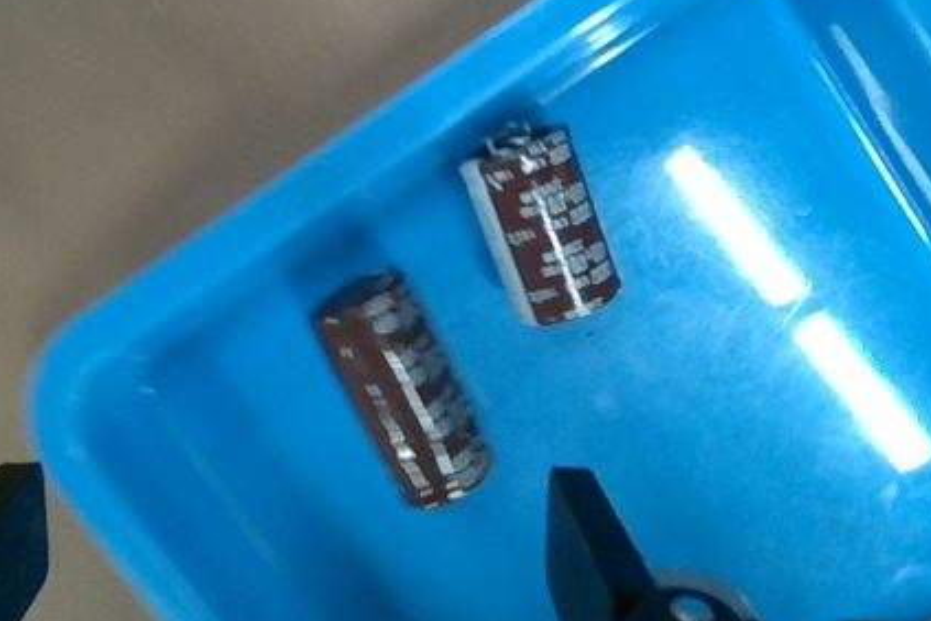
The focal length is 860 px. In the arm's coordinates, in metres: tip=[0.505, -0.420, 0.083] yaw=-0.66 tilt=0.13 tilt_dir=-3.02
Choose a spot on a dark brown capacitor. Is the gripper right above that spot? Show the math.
Dark brown capacitor: pixel (390, 362)
Where the gripper would land: (334, 381)
Gap right in the image: about 0.015 m
Gap up in the image: about 0.007 m
Image right, in the arm's axes = (cos(yaw), sin(yaw)) = (cos(-0.66), sin(-0.66)) = (0.790, -0.613)
Image up, in the arm's axes = (-sin(yaw), cos(yaw)) = (0.613, 0.790)
Move = gap right * image right + gap up * image up = 0.015 * (0.790, -0.613) + 0.007 * (0.613, 0.790) = (0.016, -0.004) m
Goal = tip + move = (0.505, -0.420) + (0.016, -0.004) = (0.521, -0.424) m
Distance to move = sqrt(0.016^2 + (-0.004)^2) = 0.016 m
Lined up (within 0.02 m)? 0.016 < 0.02, so yes
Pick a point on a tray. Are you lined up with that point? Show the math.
Tray: pixel (806, 395)
Where the gripper would land: (334, 381)
Gap right in the image: about 0.132 m
Gap up in the image: about -0.012 m
Image right, in the arm's axes = (cos(yaw), sin(yaw)) = (cos(-0.66), sin(-0.66)) = (0.790, -0.613)
Image up, in the arm's axes = (-sin(yaw), cos(yaw)) = (0.613, 0.790)
Move = gap right * image right + gap up * image up = 0.132 * (0.790, -0.613) + (-0.012) * (0.613, 0.790) = (0.097, -0.090) m
Goal = tip + move = (0.505, -0.420) + (0.097, -0.090) = (0.602, -0.510) m
Distance to move = sqrt(0.097^2 + (-0.090)^2) = 0.132 m
Lined up (within 0.02 m)? 0.132 >= 0.02, so no
